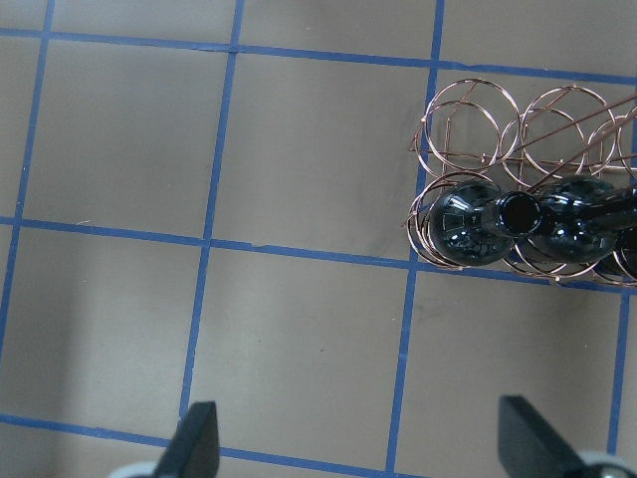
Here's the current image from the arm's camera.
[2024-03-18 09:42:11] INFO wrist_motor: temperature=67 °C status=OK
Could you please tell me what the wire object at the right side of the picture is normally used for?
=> Holding bottles
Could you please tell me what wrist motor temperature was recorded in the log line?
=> The recorded wrist motor temperature was 67 °C.
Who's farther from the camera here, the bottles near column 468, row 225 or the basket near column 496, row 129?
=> The basket, it's more distant.
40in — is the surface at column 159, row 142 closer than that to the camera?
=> Yes
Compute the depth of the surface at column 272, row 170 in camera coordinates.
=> The depth is 21.7in.
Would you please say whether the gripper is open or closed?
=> The gripper is open, with its two fingertips well apart.
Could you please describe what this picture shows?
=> A wire rack with coiled rings holds dark bottles on a grey surface marked with a grid of blue lines, with two dark gripper fingertips at the bottom edge.
